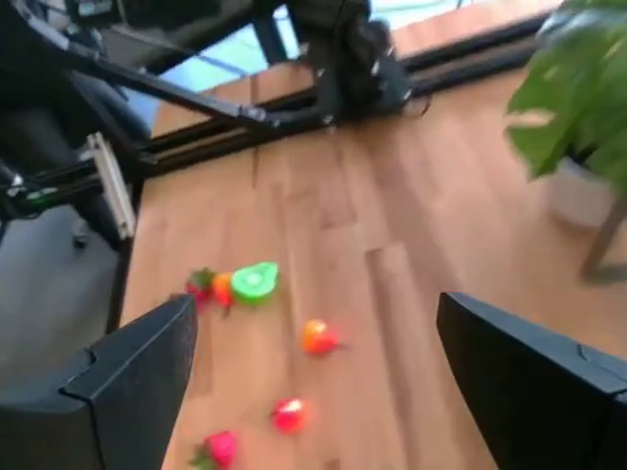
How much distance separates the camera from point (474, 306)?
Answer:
3.8 inches
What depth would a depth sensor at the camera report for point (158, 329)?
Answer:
3.1 inches
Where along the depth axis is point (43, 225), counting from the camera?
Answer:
77.6 inches
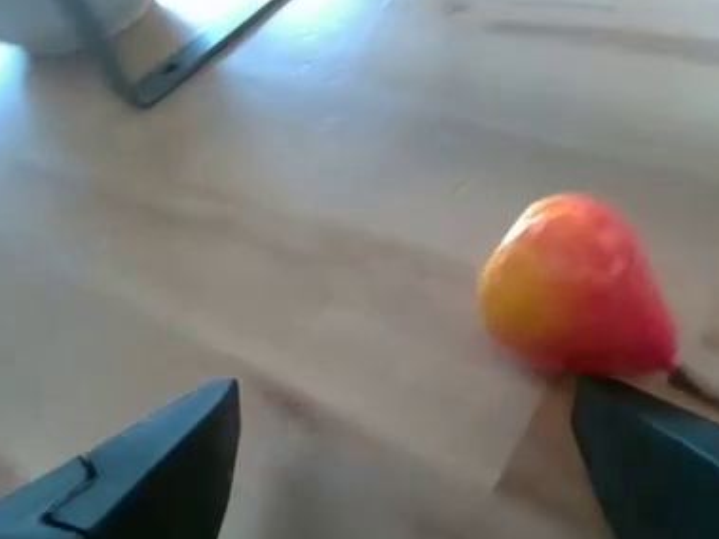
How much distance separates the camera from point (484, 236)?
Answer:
5.6 inches
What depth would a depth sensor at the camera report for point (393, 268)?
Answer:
5.6 inches
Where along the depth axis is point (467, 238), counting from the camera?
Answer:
5.6 inches
